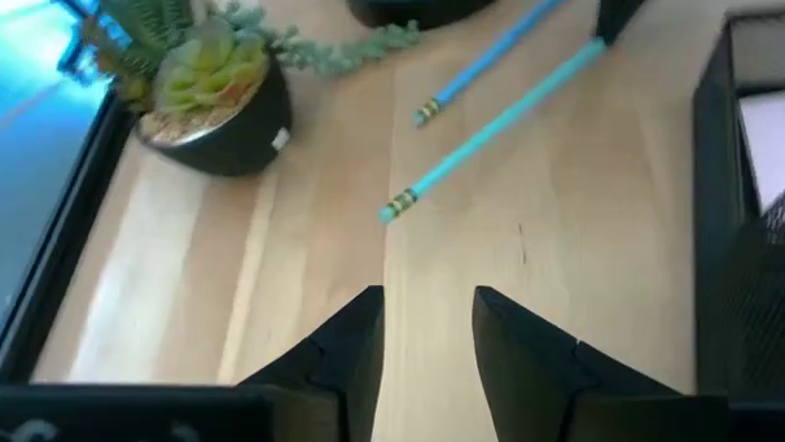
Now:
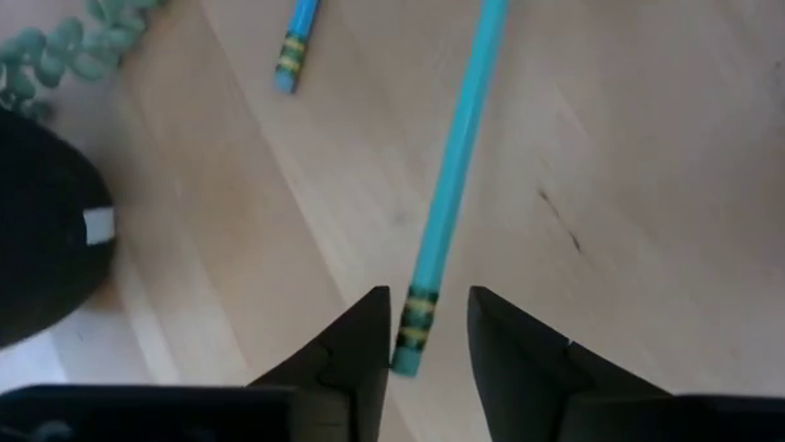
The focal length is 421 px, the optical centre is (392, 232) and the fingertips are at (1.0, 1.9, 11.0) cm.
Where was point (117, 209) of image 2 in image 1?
[290, 138]
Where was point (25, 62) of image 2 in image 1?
[298, 53]
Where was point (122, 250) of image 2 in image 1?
[276, 161]
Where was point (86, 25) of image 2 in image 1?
[334, 51]
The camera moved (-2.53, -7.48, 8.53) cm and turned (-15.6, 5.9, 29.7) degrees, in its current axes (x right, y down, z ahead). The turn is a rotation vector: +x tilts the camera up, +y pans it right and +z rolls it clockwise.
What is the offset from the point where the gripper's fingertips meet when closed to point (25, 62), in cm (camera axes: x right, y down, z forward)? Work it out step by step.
In image 1: (298, 53)
Lens distortion: small
Without the rotation = (298, 53) rotated by (15.6, -5.9, -29.7) degrees = (109, -7)
Shift in x = 109 - 25 = 84 px
Pixels from centre = 109 - 392 = -283 px
Depth = (focal length * move right - pixels from centre * move ahead) / shift = (421 * (-2.53) - (-283) * 8.53) / 84 = (-1065.13 - (-2413.99)) / 84 = 1348.86 / 84 = 16.1 cm
Right of the camera ≈ -14.2 cm
Down from the camera ≈ -6.5 cm
From the fingertips = (right, down, depth) - fingertips = (-14.2, -6.5, 16.1) - (1.0, 1.9, 11.0) = (-15.2, -8.4, 5.1) cm
Would closing now pinch that exact spot? no
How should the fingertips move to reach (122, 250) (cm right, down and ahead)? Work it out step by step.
In image 1: (276, 161)
Lens distortion: small
Without the rotation = (276, 161) rotated by (15.6, -5.9, -29.7) degrees = (167, 123)
Shift in y = 123 - 250 = -127 px
Pixels from centre = 123 - 232 = -109 px
Depth = (focal length * move down - pixels from centre * move ahead) / shift = (421 * (-7.48) - (-109) * 8.53) / (-127) = (-3149.08 - (-929.77)) / (-127) = -2219.31 / (-127) = 17.5 cm
Right of the camera ≈ -11.4 cm
Down from the camera ≈ 0.8 cm
From the fingertips = (right, down, depth) - fingertips = (-11.4, 0.8, 17.5) - (1.0, 1.9, 11.0) = (-12.4, -1.1, 6.5) cm
Would closing now pinch that exact spot? no
